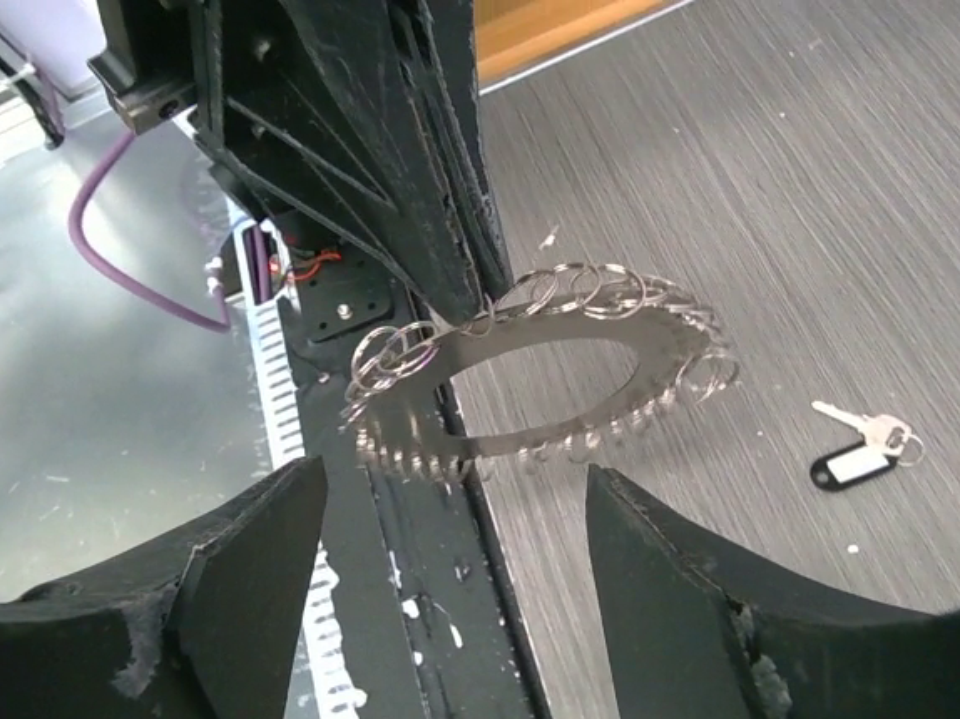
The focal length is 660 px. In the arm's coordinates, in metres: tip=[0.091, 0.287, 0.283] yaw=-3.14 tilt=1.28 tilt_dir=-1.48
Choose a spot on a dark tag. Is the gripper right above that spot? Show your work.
Dark tag: pixel (857, 464)
Going straight down, the gripper lands at: (574, 599)
Offset right in the picture ≈ 0.165 m
Offset up in the picture ≈ 0.071 m
Picture right, in the arm's axes = (cos(yaw), sin(yaw)) = (cos(-3.14), sin(-3.14)) = (-1.000, -0.002)
Picture up, in the arm's axes = (-sin(yaw), cos(yaw)) = (0.002, -1.000)
Move = offset right × picture right + offset up × picture up = 0.165 × (-1.000, -0.002) + 0.071 × (0.002, -1.000) = (-0.165, -0.071) m
New position = tip + move = (0.091, 0.287) + (-0.165, -0.071) = (-0.074, 0.216) m
Distance to move = √((-0.165)² + (-0.071)²) = 0.180 m
Lined up (within 0.02 m)? 0.180 ≥ 0.02, so no
